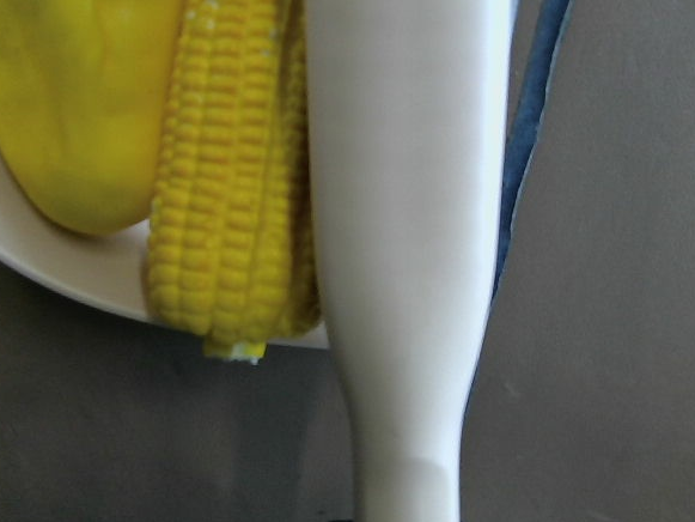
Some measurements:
(1) Order the spot at pixel [191, 337] and the spot at pixel [280, 108] by distance to the camera: which is closest? Reply in plain English.
Solution: The nearer one is the spot at pixel [280, 108].
(2) What distance is the spot at pixel [690, 71] from the camera at? Reply in plain English.
Solution: About 18.1 cm.
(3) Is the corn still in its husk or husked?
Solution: Husked, kernels showing
(4) Can you tell if the corn @ [232, 187] is more than 19 cm away from the camera? Reply YES or NO.
Solution: NO
(5) What's the z-distance of the spot at pixel [193, 14] from the camera? Reply in plain English.
Solution: Approximately 12.7 cm.
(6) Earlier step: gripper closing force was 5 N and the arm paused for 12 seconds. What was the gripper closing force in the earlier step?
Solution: 5 N
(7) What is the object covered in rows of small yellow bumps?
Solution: It is an ear of corn.
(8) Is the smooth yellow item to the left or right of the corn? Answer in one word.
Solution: Left
